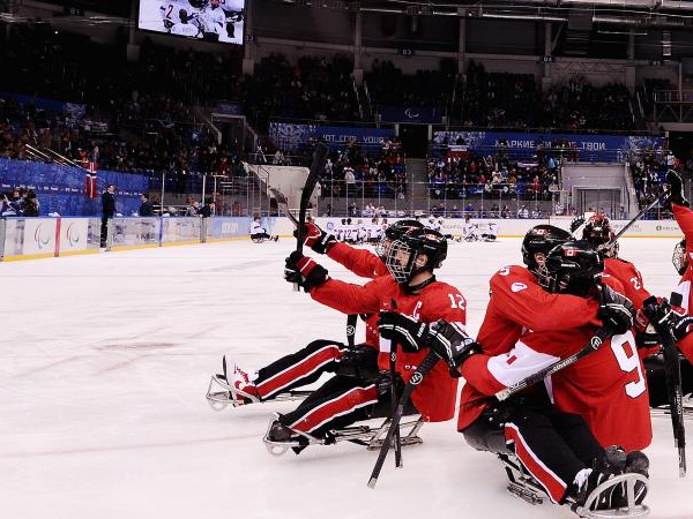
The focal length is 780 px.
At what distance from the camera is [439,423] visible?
11.0 ft

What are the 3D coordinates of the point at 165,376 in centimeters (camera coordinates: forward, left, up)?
(428, 98, -64)

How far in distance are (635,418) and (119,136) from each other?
83.7 ft

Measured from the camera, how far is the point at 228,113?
30.6 metres

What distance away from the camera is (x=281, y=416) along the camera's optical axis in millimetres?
2879

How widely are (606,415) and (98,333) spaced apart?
4.22 metres

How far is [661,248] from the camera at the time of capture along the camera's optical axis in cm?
1929

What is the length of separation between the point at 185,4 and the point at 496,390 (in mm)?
25415

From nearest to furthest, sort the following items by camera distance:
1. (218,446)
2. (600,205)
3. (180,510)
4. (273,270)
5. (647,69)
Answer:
1. (180,510)
2. (218,446)
3. (273,270)
4. (600,205)
5. (647,69)

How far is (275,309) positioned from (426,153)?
26.7m

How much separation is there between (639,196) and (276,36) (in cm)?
1639

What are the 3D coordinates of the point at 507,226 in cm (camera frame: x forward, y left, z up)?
(2624, -550, 112)

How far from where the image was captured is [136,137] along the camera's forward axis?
2642 cm

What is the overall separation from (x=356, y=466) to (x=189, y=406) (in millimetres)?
1155

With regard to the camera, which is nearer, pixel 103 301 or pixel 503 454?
pixel 503 454

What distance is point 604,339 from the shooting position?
2.31 meters

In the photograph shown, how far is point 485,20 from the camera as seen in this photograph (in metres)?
35.4

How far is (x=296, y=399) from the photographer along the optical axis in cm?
377

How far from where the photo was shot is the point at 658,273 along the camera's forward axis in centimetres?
1127

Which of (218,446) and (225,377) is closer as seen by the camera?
(218,446)

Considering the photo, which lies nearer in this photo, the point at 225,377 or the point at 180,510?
the point at 180,510

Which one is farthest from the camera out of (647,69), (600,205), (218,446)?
(647,69)

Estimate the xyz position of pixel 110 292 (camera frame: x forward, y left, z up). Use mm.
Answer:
(8642, 2585, -361)
